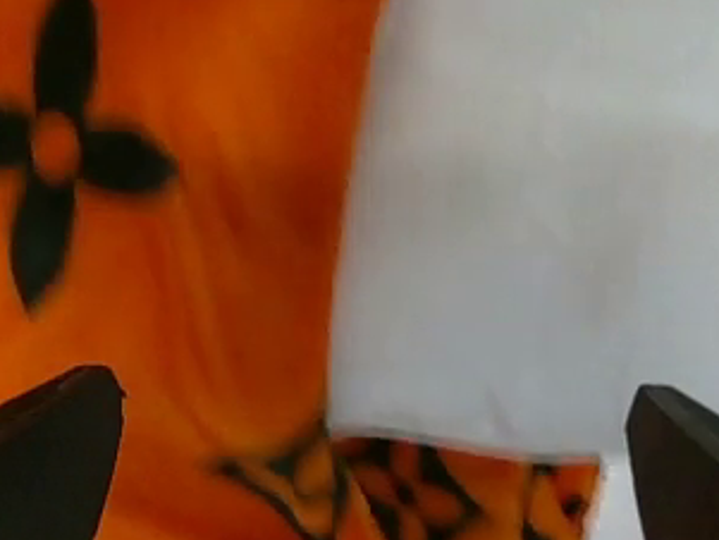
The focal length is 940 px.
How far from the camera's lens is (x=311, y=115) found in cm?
18.8

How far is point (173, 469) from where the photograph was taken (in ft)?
0.711

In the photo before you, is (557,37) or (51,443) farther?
(557,37)

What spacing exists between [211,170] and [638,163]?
0.324ft

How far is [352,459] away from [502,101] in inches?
5.15

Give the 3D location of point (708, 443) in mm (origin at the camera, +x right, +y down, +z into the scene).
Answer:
(42, 21, 110)

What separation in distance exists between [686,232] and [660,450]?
108mm

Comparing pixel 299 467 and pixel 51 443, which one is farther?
pixel 299 467

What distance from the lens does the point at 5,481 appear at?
11.4cm

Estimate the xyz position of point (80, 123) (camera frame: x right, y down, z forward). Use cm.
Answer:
(-5.6, -2.9, 19.1)

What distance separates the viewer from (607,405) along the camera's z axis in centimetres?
23.7

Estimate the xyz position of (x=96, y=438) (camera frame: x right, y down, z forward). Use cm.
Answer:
(-4.0, 2.6, 14.5)

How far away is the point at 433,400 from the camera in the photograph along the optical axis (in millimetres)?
227

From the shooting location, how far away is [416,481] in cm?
30.1

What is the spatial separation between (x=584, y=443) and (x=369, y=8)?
12.7 centimetres

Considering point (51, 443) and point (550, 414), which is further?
point (550, 414)

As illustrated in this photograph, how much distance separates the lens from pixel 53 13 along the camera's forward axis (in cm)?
18.5

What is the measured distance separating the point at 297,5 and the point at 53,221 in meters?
0.066

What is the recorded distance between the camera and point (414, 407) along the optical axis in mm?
228

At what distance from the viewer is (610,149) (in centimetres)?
21.5

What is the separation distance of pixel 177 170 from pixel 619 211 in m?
0.102
